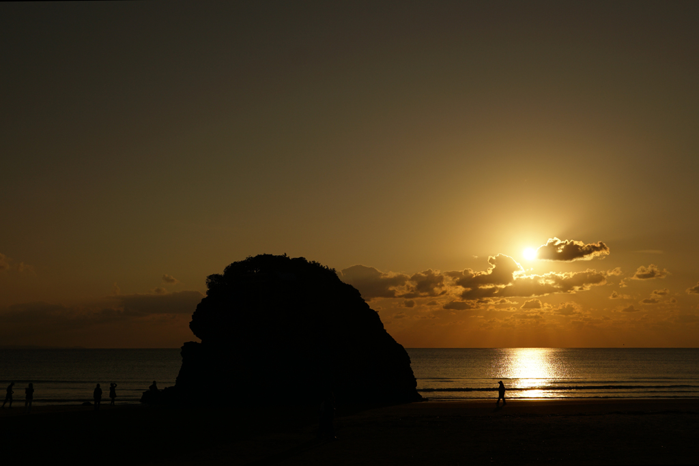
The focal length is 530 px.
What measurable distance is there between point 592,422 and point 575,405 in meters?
12.4

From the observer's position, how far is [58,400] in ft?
190

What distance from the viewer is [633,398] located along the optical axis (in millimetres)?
58281

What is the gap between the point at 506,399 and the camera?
5028 centimetres

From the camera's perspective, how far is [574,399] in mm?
51594

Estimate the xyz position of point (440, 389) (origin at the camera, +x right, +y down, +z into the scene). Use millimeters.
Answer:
(12217, 21049, 70438)

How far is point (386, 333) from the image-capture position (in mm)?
50375

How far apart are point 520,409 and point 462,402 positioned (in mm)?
8836

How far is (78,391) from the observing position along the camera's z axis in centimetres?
7362

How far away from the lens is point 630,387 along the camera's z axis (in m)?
77.3

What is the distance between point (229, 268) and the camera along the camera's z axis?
51.5m

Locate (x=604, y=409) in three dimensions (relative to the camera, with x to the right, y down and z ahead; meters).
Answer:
(17.74, 12.26, 36.56)

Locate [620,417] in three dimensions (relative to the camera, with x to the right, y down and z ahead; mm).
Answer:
(15865, 10844, 30797)

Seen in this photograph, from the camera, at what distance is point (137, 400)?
2265 inches
